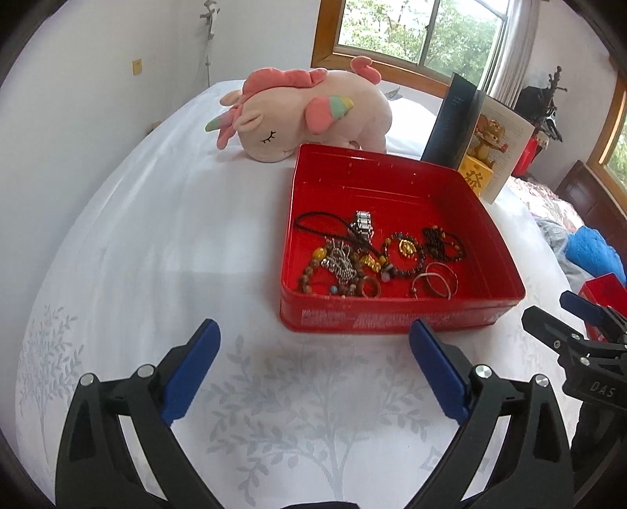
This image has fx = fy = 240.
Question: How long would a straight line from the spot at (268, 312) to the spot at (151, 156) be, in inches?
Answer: About 16.7 inches.

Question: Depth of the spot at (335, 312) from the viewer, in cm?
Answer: Around 17.6 centimeters.

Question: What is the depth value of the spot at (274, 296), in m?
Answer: About 0.230 meters from the camera.

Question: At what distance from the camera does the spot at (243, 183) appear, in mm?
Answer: Close to 335 millimeters.

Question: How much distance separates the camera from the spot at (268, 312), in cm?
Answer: 21.9 centimeters, roughly.

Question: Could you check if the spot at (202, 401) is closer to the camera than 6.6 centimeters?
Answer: No.

